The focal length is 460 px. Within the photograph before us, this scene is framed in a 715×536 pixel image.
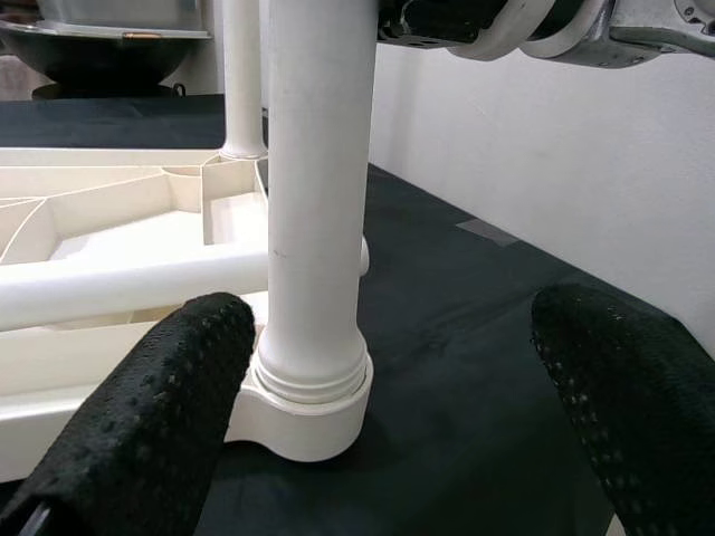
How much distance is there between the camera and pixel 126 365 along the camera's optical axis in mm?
67

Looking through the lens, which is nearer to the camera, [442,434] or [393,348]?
[442,434]

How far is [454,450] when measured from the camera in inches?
8.91

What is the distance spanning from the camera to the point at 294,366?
19.9cm

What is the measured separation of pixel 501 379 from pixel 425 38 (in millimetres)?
199

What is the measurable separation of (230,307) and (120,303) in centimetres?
14.2

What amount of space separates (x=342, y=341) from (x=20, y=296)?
5.44 inches

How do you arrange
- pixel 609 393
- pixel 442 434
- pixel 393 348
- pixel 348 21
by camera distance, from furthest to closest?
pixel 393 348
pixel 442 434
pixel 348 21
pixel 609 393

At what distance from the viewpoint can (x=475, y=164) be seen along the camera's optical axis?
1.635 ft

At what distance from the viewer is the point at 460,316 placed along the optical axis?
32.9 centimetres

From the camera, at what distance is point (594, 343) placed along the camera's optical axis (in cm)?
7.8

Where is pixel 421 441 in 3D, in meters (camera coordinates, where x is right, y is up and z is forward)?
(0.029, -0.089, 0.229)

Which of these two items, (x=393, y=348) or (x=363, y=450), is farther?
(x=393, y=348)

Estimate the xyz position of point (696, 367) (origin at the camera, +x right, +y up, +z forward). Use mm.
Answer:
(47, -15, 64)

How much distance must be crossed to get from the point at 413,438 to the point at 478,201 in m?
0.33

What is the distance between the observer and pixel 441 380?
0.882 ft

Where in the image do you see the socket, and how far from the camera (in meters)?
(301,401), 0.201 meters

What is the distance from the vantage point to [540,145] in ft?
1.41
